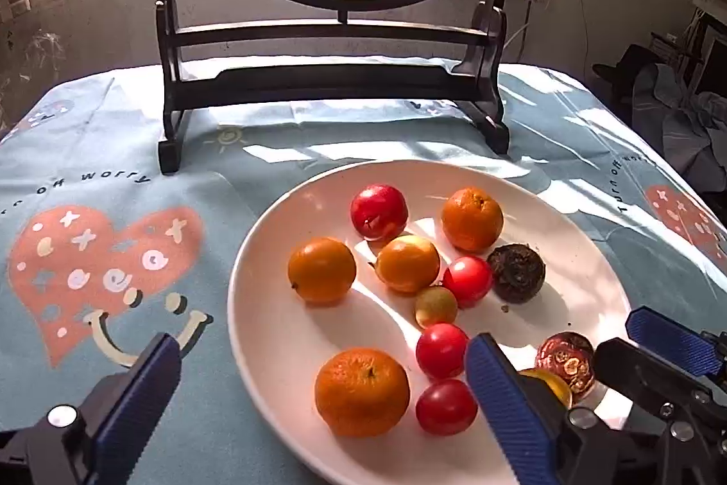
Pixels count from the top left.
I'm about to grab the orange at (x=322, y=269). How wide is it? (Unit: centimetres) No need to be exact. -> 4 centimetres
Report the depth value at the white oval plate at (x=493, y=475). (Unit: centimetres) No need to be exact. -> 15 centimetres
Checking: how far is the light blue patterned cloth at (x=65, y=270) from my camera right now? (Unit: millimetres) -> 234 millimetres
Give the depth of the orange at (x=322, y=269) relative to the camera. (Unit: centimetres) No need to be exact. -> 22 centimetres
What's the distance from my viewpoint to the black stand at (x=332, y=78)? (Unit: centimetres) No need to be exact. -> 39 centimetres
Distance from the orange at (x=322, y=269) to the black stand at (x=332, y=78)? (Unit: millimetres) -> 248 millimetres
